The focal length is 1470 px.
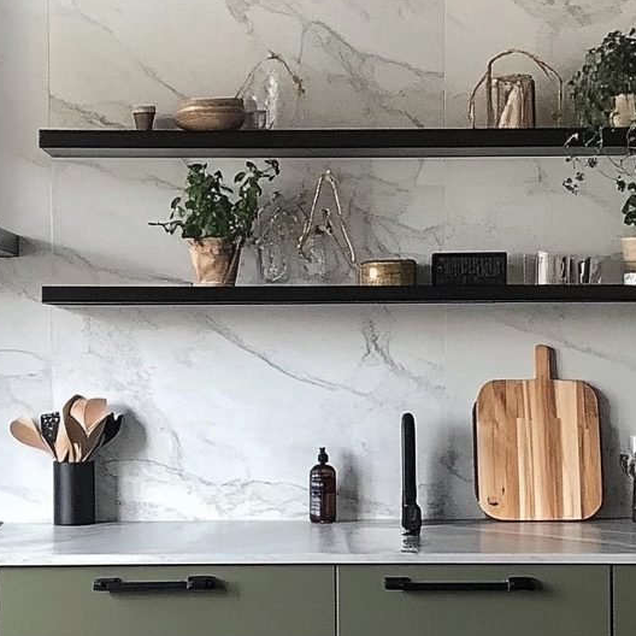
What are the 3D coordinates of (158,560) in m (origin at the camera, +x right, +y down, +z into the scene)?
(-0.36, 0.55, 3.28)

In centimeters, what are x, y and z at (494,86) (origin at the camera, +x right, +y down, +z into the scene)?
(46, -60, 387)

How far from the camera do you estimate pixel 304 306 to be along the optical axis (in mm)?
3975

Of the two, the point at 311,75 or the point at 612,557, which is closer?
the point at 612,557

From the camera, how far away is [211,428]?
3949 millimetres

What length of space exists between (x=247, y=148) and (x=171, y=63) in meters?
0.38

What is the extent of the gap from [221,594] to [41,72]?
1535 millimetres

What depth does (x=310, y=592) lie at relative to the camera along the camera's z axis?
3294 mm

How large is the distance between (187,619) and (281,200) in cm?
123

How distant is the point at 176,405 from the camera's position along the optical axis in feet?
12.9

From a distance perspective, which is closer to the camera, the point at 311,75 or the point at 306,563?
the point at 306,563

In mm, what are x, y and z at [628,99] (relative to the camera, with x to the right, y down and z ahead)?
(771, -541, 3721)

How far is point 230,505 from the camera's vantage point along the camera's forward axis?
155 inches

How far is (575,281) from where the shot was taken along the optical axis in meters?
3.85

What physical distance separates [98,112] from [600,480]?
5.46 ft

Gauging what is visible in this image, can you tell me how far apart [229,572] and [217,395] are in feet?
2.48

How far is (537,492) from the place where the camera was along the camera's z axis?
12.8 feet

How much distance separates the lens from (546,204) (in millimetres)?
3996

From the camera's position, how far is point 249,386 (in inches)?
156

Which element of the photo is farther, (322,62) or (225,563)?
(322,62)

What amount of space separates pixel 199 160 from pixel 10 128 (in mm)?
513
